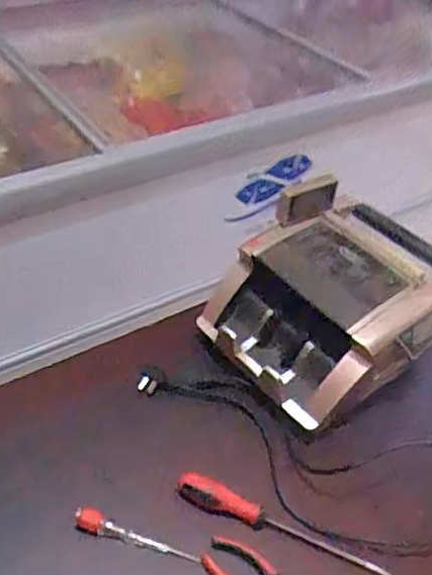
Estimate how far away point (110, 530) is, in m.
0.666
